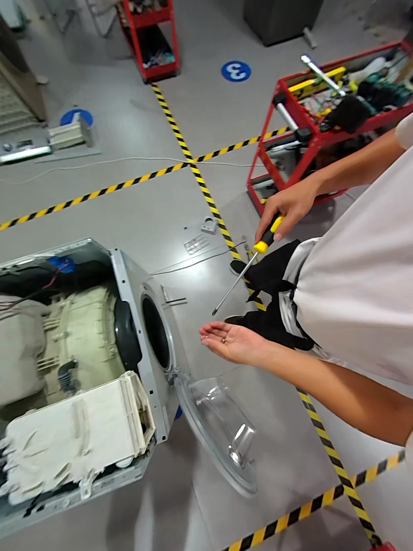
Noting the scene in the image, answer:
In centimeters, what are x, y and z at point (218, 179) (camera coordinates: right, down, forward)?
(9.2, -77.0, 149.5)

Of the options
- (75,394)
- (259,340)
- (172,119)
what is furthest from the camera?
(172,119)

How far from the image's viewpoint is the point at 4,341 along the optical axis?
0.47m

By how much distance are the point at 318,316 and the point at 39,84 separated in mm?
2479

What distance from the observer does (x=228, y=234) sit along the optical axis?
138.9cm

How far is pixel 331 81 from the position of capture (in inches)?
31.42

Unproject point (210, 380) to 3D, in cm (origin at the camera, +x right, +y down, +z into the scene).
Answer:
(1.6, 45.7, 81.4)

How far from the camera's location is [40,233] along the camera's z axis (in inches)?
53.87

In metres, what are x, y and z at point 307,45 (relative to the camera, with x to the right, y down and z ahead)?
(0.943, -2.145, 1.743)

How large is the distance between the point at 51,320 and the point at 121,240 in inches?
40.59

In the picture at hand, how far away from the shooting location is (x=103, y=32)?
169.8cm

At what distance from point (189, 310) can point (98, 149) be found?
1.56 m

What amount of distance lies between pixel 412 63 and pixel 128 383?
4.815 feet

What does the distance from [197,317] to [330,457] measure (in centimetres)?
109.9

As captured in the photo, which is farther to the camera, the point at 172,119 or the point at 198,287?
the point at 172,119

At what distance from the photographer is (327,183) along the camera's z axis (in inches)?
12.69

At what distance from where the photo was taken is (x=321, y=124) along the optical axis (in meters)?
0.78

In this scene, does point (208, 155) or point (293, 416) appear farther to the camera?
point (208, 155)

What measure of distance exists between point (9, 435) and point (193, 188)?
149.7 cm

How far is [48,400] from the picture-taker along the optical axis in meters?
0.51

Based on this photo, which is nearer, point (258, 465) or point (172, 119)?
point (258, 465)

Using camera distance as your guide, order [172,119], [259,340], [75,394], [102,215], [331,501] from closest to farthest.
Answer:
1. [259,340]
2. [75,394]
3. [331,501]
4. [102,215]
5. [172,119]

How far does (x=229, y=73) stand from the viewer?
65.55 inches
